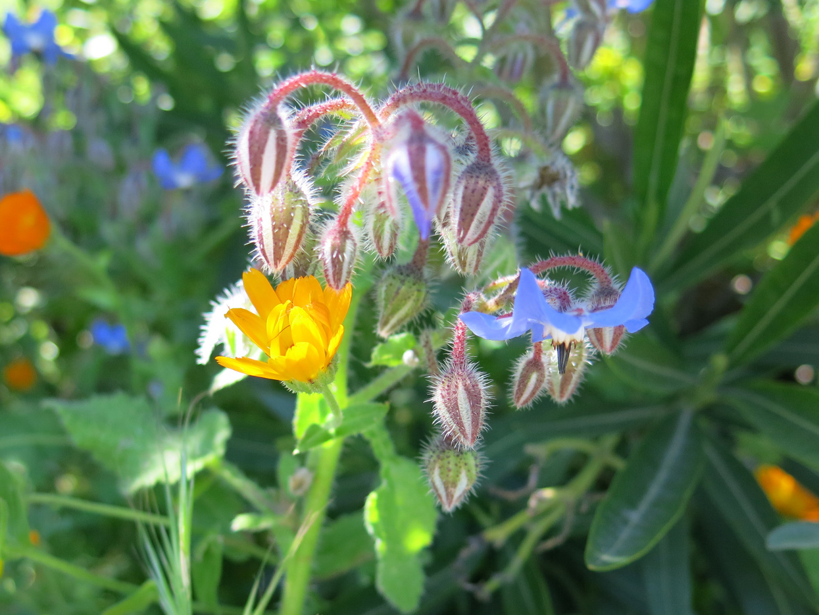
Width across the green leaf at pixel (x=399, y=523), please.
around 1.1 centimetres

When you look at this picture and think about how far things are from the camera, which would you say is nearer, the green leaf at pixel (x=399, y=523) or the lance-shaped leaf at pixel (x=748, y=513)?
the green leaf

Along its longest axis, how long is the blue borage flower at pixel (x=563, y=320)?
around 2.3 centimetres

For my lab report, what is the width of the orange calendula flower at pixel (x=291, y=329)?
around 1.9 centimetres

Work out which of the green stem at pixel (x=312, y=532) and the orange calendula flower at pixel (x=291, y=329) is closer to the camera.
the orange calendula flower

